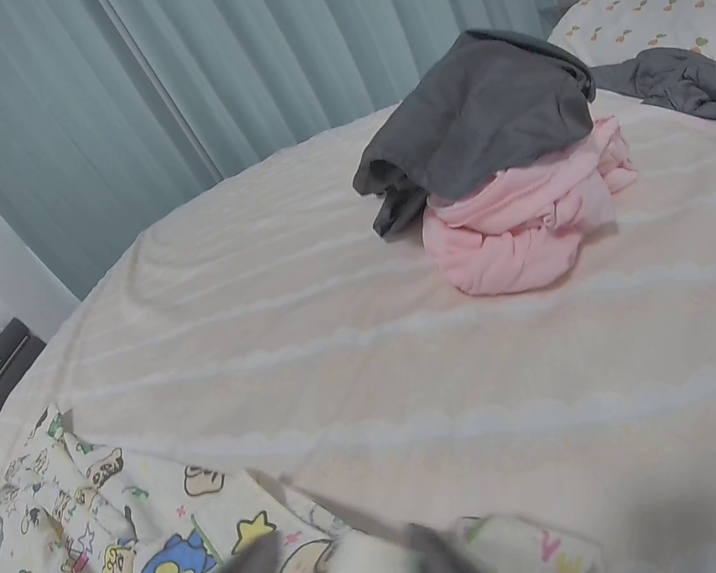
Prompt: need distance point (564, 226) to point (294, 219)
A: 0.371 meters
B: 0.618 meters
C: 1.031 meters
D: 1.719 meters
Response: A: 0.371 meters

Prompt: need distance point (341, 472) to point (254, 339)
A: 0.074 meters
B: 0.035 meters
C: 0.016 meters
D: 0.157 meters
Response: D: 0.157 meters

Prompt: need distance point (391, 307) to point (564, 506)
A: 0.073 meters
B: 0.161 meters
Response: B: 0.161 meters

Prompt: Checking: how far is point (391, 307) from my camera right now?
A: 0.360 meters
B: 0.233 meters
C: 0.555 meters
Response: B: 0.233 meters

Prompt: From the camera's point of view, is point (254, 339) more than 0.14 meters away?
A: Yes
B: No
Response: A: Yes

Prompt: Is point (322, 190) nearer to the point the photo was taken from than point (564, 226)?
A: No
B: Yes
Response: A: No

